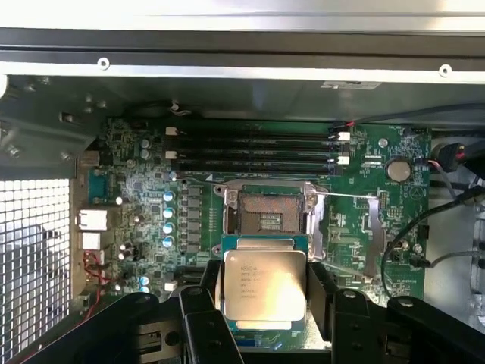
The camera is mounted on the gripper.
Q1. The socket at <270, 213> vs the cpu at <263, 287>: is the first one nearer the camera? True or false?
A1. false

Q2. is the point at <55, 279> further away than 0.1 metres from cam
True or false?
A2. true

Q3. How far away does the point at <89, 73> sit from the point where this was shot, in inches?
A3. The point at <89, 73> sits about 4.8 inches away.

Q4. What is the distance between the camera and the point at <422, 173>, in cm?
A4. It's 27.1 centimetres away.

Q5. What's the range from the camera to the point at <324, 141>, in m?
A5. About 0.269 metres.

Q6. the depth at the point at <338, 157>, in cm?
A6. About 25.7 centimetres from the camera.

